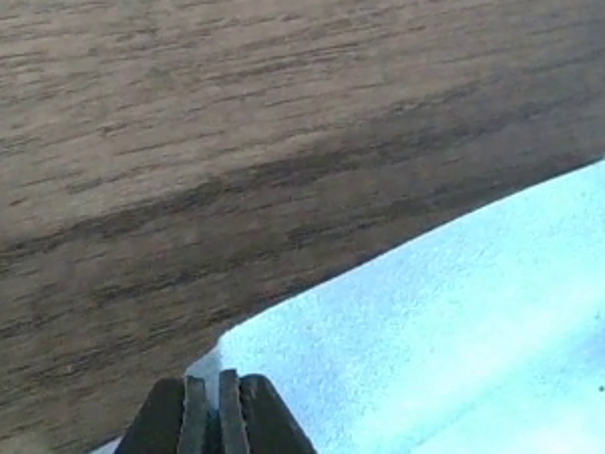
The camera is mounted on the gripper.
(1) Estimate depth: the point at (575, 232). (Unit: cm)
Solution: 13.6
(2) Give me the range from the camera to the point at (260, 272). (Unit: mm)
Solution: 156
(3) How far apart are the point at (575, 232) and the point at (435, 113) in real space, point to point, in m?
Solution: 0.053
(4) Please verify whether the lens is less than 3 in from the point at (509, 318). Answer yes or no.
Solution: No.
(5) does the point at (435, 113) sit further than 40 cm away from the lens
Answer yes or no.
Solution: No.
